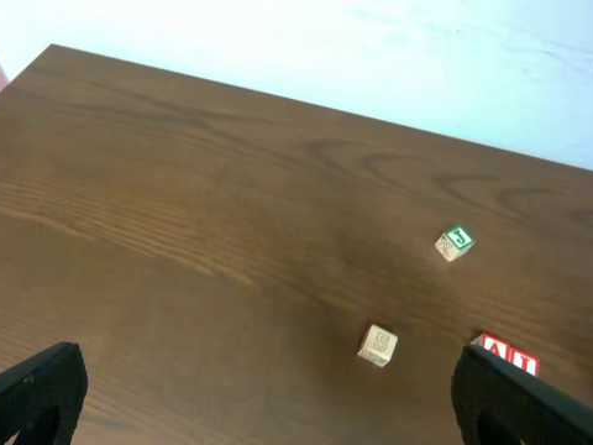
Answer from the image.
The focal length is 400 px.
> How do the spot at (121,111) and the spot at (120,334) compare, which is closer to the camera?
spot at (120,334)
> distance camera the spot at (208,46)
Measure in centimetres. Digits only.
67.1
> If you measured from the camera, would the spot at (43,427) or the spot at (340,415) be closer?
spot at (43,427)
